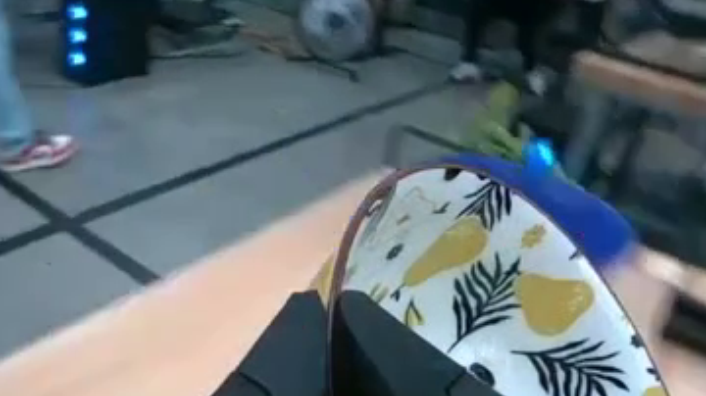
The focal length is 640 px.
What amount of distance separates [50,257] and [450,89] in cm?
332.8

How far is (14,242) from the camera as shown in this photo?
78.39 inches

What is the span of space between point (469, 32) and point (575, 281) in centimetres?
478.9

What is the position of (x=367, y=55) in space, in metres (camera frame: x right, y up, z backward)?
(0.097, 1.092, -4.975)

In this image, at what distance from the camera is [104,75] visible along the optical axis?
142.05 inches

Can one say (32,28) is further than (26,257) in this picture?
Yes

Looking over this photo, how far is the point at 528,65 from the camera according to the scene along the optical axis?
4.50m

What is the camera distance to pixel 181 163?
2.80 meters

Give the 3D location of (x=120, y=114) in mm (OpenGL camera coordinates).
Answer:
(-1200, 430, -3167)

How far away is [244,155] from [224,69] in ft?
4.45

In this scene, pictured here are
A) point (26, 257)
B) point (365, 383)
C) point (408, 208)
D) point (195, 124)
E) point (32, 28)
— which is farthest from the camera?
point (32, 28)

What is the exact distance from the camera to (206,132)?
10.448 ft

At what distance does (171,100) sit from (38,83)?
735mm

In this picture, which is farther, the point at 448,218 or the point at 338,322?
the point at 448,218

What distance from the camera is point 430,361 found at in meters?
0.08

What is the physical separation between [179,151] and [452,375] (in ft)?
9.70

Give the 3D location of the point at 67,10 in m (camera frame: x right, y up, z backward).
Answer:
(-1.580, 1.040, -3.369)

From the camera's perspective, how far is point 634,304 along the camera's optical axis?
25.74 inches

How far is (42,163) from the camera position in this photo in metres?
2.53

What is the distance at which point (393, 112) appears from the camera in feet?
13.12

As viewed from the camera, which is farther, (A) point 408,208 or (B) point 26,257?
(B) point 26,257

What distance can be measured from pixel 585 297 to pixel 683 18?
7.980 feet

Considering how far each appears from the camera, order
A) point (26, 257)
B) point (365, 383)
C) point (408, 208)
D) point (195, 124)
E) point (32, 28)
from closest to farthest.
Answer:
point (365, 383)
point (408, 208)
point (26, 257)
point (195, 124)
point (32, 28)
